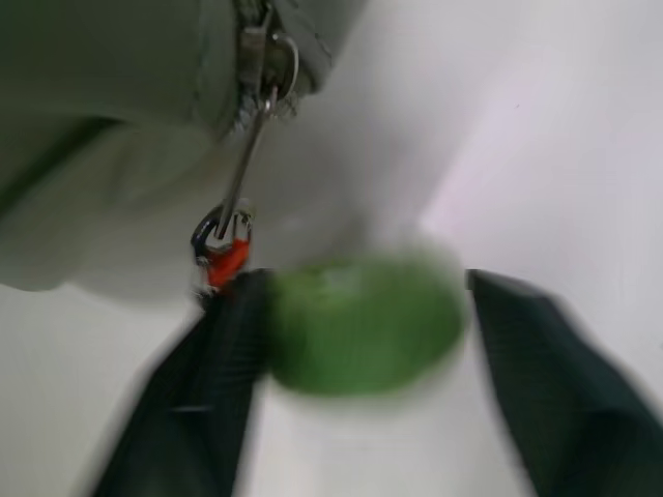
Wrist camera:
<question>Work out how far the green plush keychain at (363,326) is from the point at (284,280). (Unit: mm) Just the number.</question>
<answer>23</answer>
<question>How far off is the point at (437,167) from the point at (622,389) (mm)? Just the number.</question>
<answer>116</answer>
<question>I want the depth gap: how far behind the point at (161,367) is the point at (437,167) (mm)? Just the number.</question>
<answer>98</answer>
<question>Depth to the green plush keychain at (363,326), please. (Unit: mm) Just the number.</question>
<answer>87</answer>
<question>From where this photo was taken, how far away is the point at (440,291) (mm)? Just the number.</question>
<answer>92</answer>
